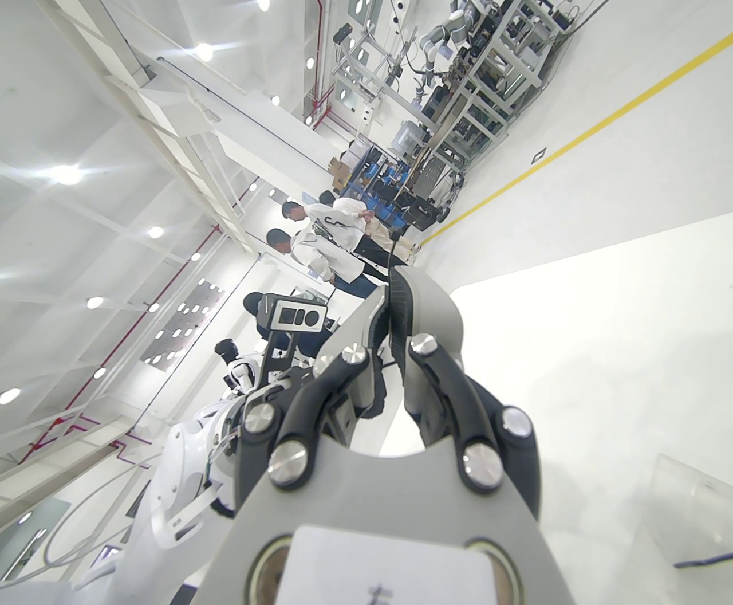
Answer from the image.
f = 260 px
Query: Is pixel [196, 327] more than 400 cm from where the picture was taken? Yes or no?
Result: yes
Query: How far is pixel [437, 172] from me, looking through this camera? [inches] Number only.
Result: 171.9
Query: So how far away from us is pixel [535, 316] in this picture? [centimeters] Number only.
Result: 40.4
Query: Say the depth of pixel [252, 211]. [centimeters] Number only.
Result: 687.9
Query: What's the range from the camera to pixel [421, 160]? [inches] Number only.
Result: 163.2
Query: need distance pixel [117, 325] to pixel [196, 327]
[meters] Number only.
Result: 1.339
